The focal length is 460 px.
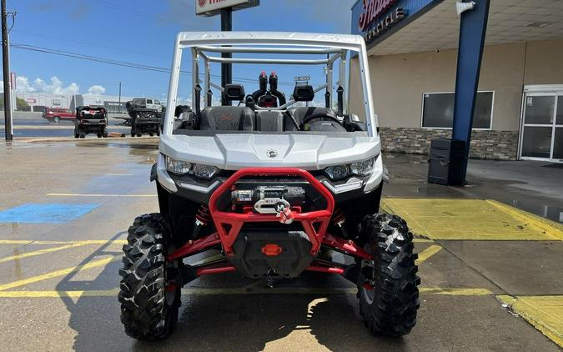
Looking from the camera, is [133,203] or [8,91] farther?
[8,91]

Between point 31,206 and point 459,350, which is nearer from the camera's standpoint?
point 459,350

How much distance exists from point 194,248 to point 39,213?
16.7 ft

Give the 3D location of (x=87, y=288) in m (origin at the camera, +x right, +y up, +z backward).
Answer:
(-1.82, -1.05, -4.29)

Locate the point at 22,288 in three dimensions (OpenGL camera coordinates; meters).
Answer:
(-2.41, -1.04, -4.25)

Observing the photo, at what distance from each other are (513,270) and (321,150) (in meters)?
3.09

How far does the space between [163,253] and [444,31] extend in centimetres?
1331

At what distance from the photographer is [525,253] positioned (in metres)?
5.48

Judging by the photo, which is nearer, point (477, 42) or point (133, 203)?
point (133, 203)

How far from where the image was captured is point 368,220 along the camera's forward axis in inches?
136

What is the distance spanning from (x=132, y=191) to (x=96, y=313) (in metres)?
5.88

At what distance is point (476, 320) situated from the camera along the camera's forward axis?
12.2 ft

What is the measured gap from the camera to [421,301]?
4.09m

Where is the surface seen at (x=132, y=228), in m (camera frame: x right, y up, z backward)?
(-1.07, -0.37, -3.28)

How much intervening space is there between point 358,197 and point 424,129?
51.6 ft

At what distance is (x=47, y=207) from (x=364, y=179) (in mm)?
6414

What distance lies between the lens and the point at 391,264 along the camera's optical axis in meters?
3.11

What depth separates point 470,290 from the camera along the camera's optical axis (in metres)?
4.36

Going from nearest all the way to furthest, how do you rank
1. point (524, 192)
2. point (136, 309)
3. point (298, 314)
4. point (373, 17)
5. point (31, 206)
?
point (136, 309), point (298, 314), point (31, 206), point (524, 192), point (373, 17)

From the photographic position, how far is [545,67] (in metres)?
14.8

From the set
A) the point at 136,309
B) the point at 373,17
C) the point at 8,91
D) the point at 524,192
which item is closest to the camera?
the point at 136,309

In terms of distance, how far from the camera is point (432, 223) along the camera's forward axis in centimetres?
688

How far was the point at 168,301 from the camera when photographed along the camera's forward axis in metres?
3.31
